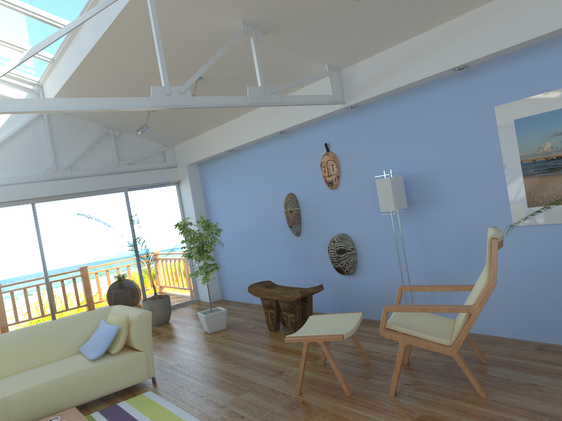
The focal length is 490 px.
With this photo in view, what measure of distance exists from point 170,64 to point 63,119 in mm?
2777

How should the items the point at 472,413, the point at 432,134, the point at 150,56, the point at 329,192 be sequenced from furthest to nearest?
the point at 329,192 → the point at 150,56 → the point at 432,134 → the point at 472,413

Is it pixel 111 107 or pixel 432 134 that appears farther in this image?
pixel 432 134

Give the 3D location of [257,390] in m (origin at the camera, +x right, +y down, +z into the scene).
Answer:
(-0.18, 1.39, 3.76)

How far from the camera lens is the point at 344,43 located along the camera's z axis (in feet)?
13.9

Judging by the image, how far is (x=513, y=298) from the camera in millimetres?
3865

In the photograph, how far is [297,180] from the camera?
19.0 ft

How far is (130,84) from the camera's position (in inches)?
224

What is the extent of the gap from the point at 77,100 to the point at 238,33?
148 centimetres

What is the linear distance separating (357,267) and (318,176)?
1.11m

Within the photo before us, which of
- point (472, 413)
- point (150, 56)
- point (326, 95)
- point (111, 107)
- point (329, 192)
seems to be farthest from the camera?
point (329, 192)

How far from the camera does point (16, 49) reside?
578 centimetres

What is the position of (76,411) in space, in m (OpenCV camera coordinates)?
(-1.41, 1.39, 3.36)

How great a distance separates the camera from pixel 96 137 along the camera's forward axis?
23.6ft

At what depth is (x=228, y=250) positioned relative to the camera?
7378 millimetres

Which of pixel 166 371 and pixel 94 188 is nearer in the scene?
pixel 166 371

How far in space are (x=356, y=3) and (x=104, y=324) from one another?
345 centimetres

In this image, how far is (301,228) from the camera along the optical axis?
5.88 meters

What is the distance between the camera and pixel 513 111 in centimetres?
363

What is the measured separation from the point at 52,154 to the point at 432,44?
5.32 m

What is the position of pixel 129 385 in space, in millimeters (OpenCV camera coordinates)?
(-1280, 1480, 4121)

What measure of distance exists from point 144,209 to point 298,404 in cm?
499

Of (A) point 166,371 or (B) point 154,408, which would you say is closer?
(B) point 154,408
